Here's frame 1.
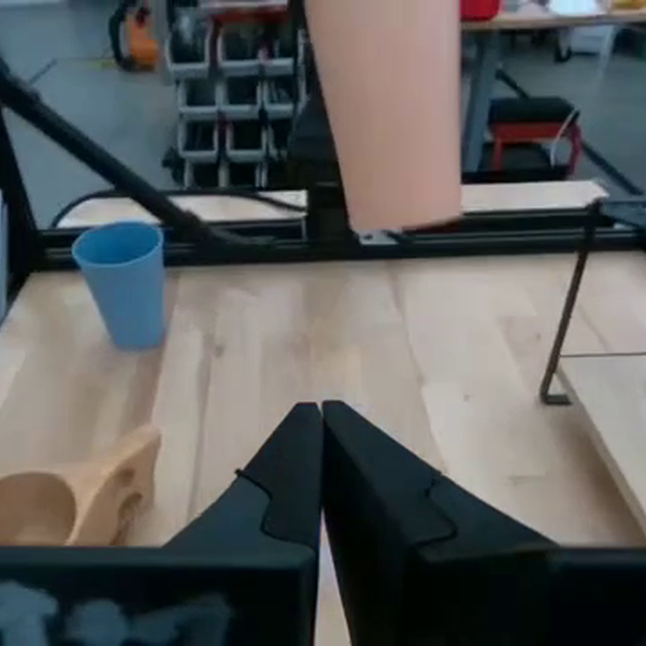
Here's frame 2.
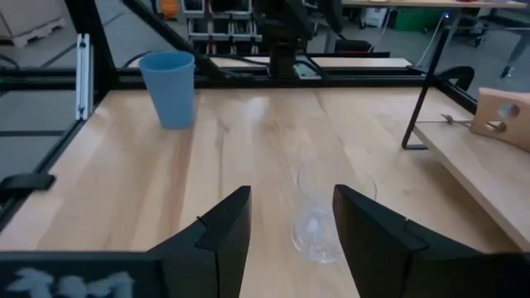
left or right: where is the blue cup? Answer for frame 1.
Left.

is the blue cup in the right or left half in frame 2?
Left.

